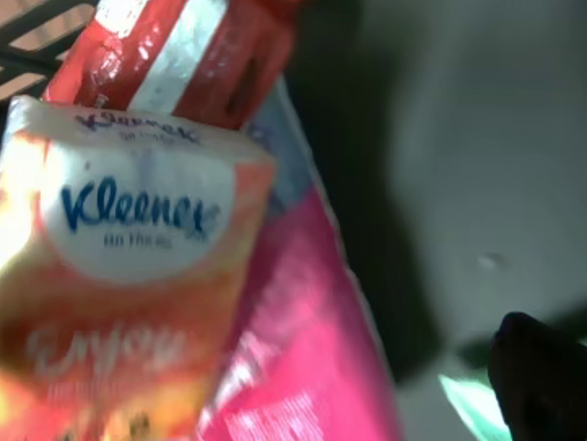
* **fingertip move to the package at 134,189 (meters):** left 0.016 / up 0.026 / forward 0.011
